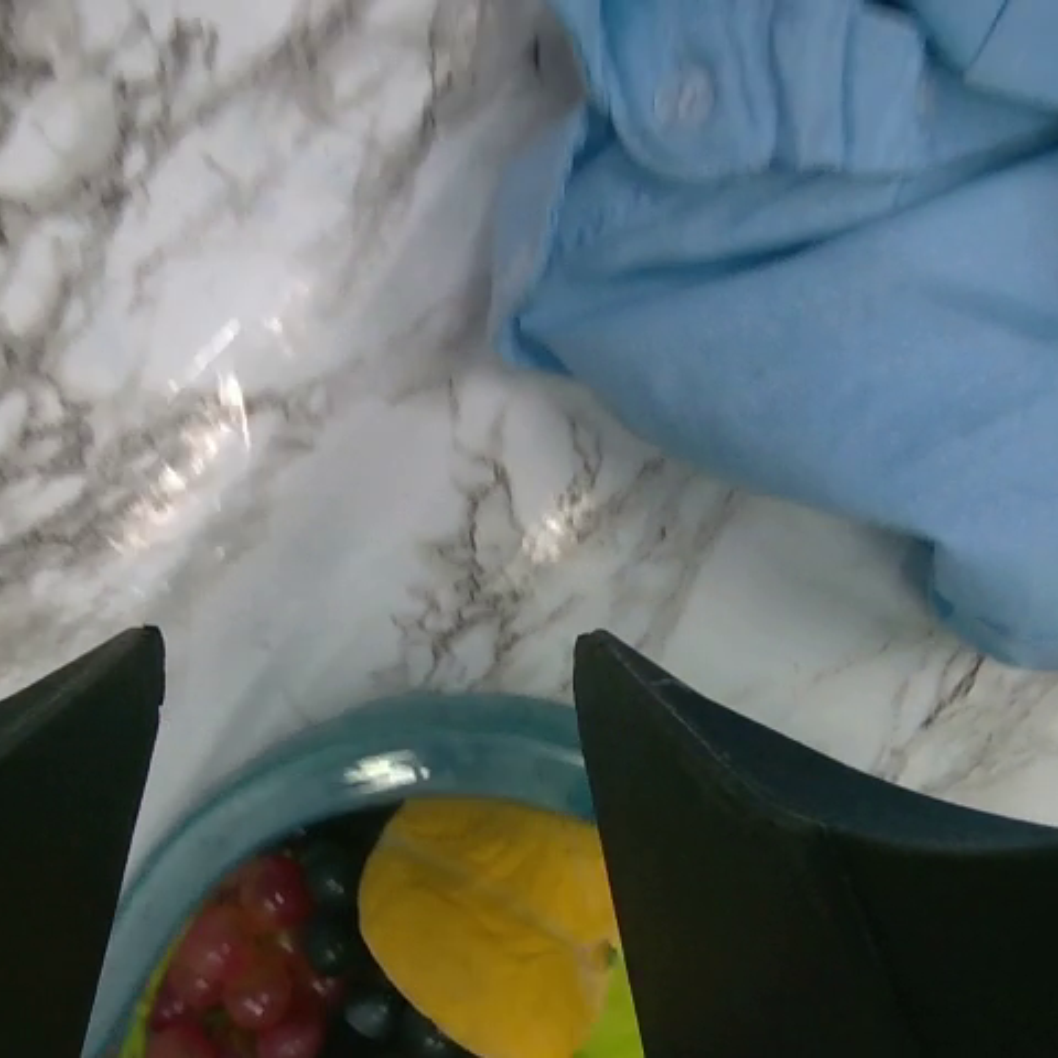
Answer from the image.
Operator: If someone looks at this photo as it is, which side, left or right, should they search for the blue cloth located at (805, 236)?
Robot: right
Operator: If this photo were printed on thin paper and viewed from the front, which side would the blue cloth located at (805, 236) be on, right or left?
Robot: right
